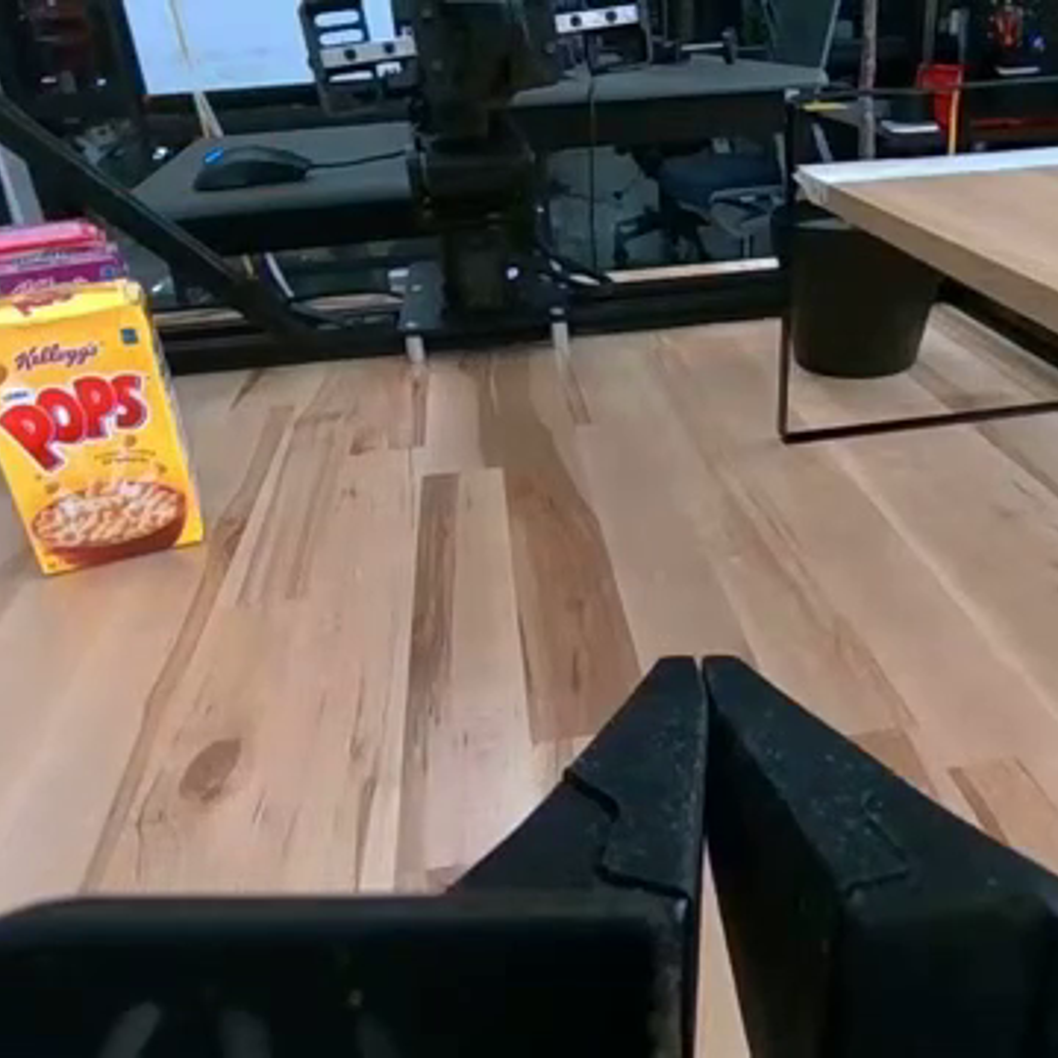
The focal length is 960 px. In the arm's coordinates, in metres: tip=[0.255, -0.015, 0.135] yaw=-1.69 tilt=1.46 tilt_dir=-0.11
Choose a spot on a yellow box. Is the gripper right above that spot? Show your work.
Yellow box: at (54, 348)
Spot straight below the gripper: below the picture
Offset right in the picture ~ -0.257 m
Offset up in the picture ~ 0.308 m
Picture right, in the arm's axes = (cos(yaw), sin(yaw)) = (cos(-1.69), sin(-1.69)) = (-0.119, -0.993)
Picture up, in the arm's axes = (-sin(yaw), cos(yaw)) = (0.993, -0.119)
Move = offset right * picture right + offset up * picture up = -0.257 * (-0.119, -0.993) + 0.308 * (0.993, -0.119) = (0.336, 0.219) m
Goal = tip + move = (0.255, -0.015) + (0.336, 0.219) = (0.591, 0.204) m
Length of the move = sqrt(0.336**2 + 0.219**2) = 0.401 m
Lined up (within 0.02 m)? 0.401 >= 0.02, so no
